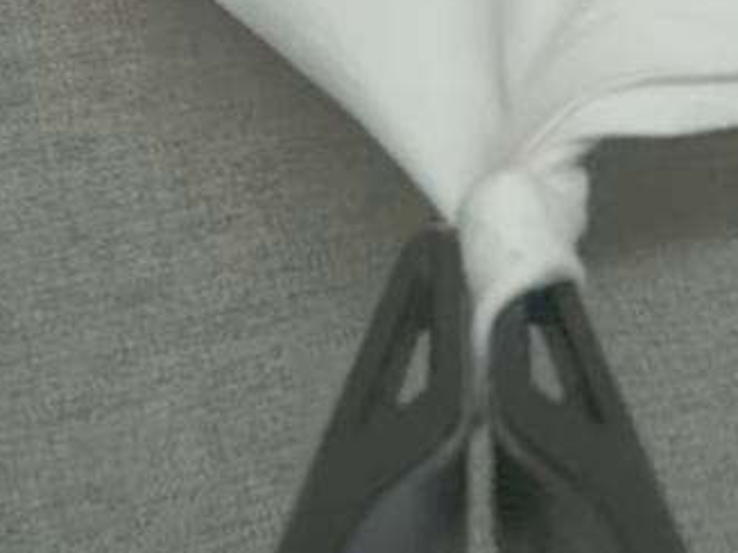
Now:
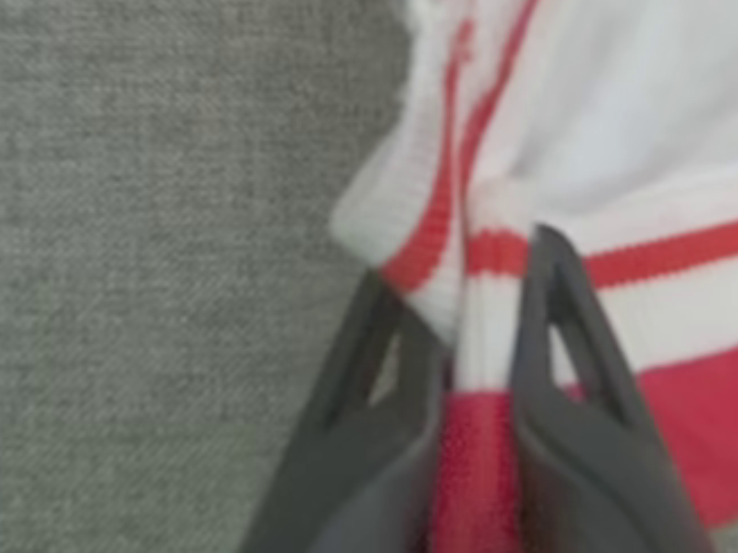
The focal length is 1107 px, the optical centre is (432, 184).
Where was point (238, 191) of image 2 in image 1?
[133, 180]
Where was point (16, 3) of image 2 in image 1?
out of view
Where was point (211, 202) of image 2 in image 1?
[111, 194]
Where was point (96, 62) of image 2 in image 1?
out of view
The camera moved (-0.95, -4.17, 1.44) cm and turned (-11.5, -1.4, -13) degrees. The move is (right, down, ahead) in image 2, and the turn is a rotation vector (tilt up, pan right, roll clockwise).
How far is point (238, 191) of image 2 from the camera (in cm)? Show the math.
In image 1: (133, 180)
Lens distortion: small
With the camera's turn undone = (133, 180) rotated by (11.5, 1.4, 13) degrees = (188, -109)
Disparity in y = -109 - 191 = -300 px
Pixels from centre = -109 - 184 = -293 px
Depth = (focal length * move down - pixels from centre * move ahead) / disparity = (1107 * (-4.17) - (-293) * 1.44) / (-300) = (-4616.19 - (-421.92)) / (-300) = -4194.27 / (-300) = 14.0 cm
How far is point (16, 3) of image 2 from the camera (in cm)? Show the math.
In image 1: out of view, so can't triangulate
Depth: about 14.0 cm
